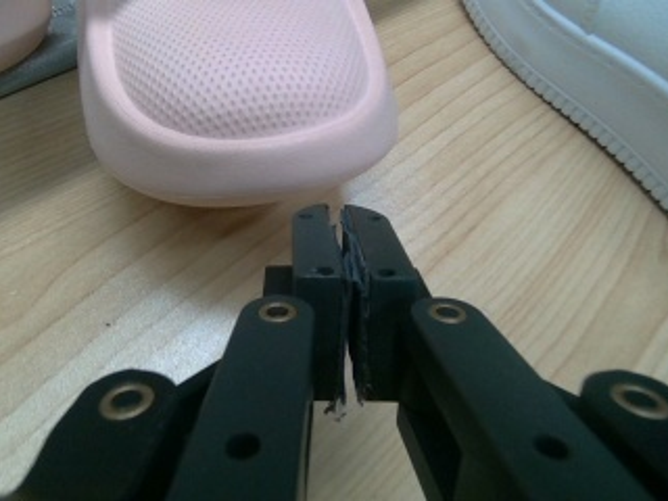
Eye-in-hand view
Need depth of the spot at x=495, y=159 from the camera.
18.6 centimetres
How far from the camera would you say the spot at x=36, y=115 is?
14.9 centimetres
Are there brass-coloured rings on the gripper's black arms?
Yes, there are brass-coloured rings on the black arms.
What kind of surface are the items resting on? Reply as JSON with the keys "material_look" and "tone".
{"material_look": "wood grain", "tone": "light"}
From where this photo was taken, how far away is the pink slipper near x=236, y=94?
10.2 centimetres
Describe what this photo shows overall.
A black two-fingered gripper reaches in from the bottom of the view with its jaws nearly closed. In front of it is the rounded toe of a pale pink shoe with a mesh-like texture, with part of another pink item at the top left. Part of a white shoe with a ridged sole edge is at the top right.
